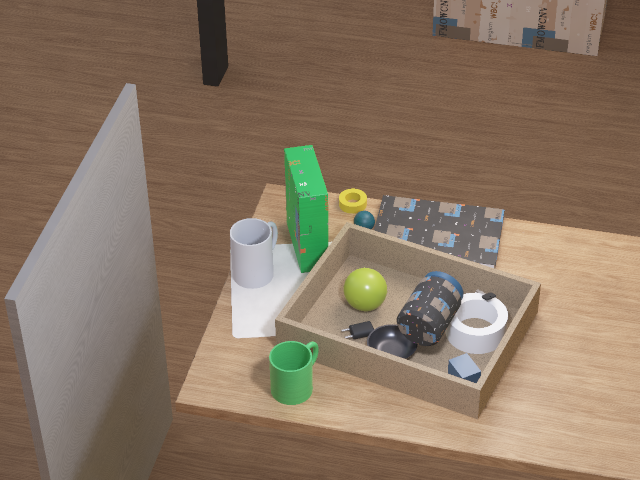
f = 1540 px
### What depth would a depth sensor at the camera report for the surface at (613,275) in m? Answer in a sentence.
In this image, the depth of the surface at (613,275) is roughly 2.98 m.

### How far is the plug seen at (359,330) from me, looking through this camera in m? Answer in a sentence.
The plug seen at (359,330) appears at a camera distance of 2.84 m.

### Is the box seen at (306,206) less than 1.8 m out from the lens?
no

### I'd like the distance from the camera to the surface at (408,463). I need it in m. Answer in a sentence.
The range from the camera to the surface at (408,463) is 3.68 m.

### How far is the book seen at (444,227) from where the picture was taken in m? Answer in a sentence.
From where the picture was taken, the book seen at (444,227) is about 3.05 m away.

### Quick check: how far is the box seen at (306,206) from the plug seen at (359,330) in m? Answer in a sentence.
The segment joining the box seen at (306,206) and the plug seen at (359,330) has a length of 0.25 m.

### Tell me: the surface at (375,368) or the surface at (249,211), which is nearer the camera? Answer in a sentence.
The nearer to the camera, of the surface at (375,368) and the surface at (249,211), is the surface at (375,368).

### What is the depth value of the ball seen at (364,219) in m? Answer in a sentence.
Along the camera's viewing axis, the ball seen at (364,219) is 3.05 m out.

